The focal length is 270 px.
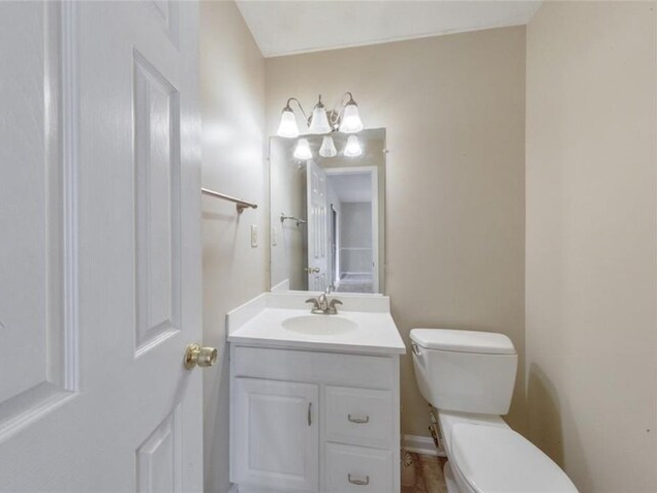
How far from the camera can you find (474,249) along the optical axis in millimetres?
1489

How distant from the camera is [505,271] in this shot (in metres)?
1.47

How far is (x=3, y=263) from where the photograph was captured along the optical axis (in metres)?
0.28

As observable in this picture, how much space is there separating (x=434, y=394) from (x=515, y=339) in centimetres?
58

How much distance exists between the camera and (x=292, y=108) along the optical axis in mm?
1644

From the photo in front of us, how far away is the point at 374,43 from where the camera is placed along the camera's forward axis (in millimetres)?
1547

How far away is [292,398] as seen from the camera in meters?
1.14

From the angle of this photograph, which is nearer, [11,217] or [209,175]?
[11,217]

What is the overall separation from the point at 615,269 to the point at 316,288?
1289 mm

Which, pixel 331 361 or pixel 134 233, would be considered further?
pixel 331 361

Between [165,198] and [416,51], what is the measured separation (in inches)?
64.3

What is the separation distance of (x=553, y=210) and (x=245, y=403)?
1635 millimetres

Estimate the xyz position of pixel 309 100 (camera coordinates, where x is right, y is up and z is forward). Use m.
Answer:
(-0.12, 0.87, 1.62)

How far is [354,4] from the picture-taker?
4.32 feet

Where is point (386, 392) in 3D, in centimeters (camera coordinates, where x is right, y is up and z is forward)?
(23, -58, 108)

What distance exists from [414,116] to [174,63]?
1311 millimetres

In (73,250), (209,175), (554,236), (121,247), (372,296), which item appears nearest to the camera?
(73,250)

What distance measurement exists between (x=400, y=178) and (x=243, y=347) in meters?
1.21

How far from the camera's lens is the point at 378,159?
1.58 metres

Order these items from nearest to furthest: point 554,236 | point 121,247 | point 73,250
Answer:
point 73,250 → point 121,247 → point 554,236

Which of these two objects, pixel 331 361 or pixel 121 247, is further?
pixel 331 361

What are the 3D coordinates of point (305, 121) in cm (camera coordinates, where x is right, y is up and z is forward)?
(-14, 76, 164)

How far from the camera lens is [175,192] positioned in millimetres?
564
